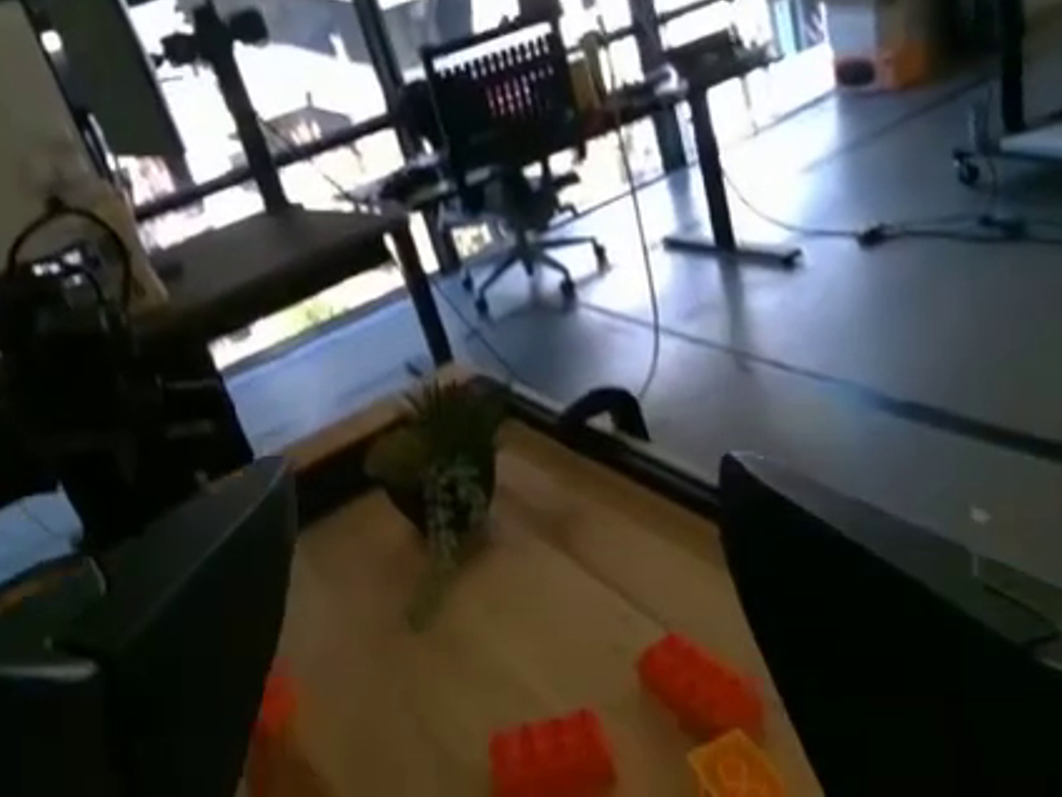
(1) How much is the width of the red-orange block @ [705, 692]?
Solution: about 0.038 m
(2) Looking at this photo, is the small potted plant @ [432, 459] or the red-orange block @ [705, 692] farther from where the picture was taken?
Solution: the small potted plant
